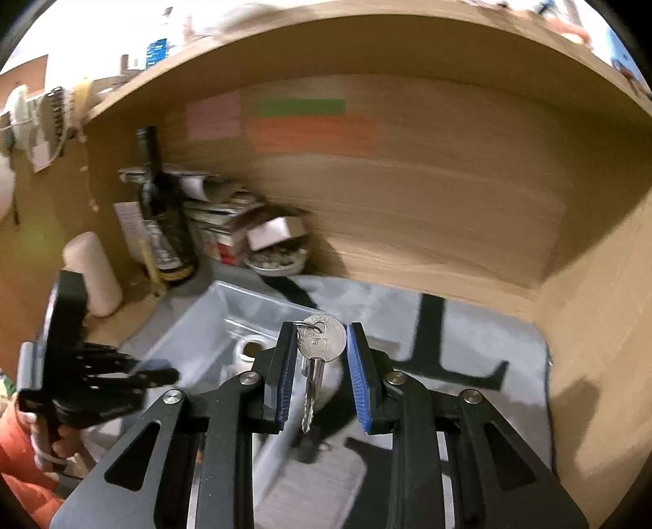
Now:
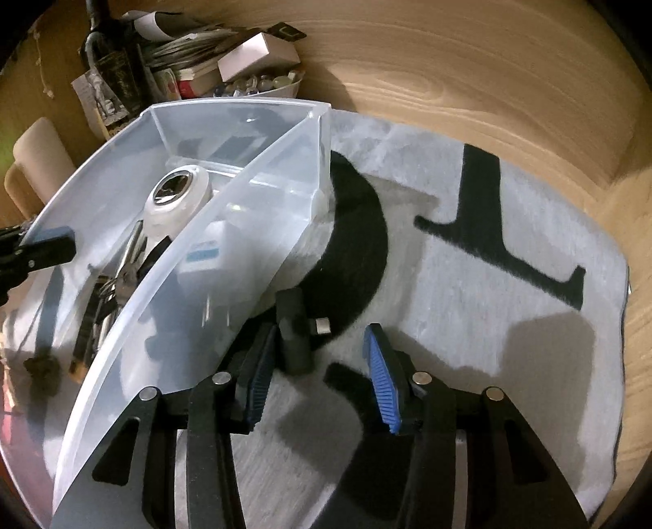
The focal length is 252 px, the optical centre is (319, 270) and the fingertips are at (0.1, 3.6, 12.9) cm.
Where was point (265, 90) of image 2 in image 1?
[284, 264]
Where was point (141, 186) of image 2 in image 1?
[203, 334]
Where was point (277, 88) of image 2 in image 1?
[293, 264]
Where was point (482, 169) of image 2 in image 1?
[430, 315]
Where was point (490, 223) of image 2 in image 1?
[431, 353]
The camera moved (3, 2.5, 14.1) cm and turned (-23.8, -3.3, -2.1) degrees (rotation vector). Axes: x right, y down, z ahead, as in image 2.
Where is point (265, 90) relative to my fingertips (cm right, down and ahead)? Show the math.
Match in image 1: (284, 264)
Lens distortion: too large to triangulate
Estimated depth ≈ 21.4 cm
Right of the camera ≈ -5.8 cm
Down from the camera ≈ -19.3 cm
Offset = (right, down, depth) − fingertips = (-5.8, -19.3, 21.4) − (0.1, 3.6, 12.9) = (-5.9, -22.9, 8.5) cm
Between the fingers? no
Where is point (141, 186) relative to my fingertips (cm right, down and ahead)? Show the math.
Match in image 1: (203, 334)
Lens distortion: too large to triangulate
Estimated depth ≈ 16.9 cm
Right of the camera ≈ -15.4 cm
Down from the camera ≈ -7.3 cm
Offset = (right, down, depth) − fingertips = (-15.4, -7.3, 16.9) − (0.1, 3.6, 12.9) = (-15.5, -10.9, 4.0) cm
Between the fingers? no
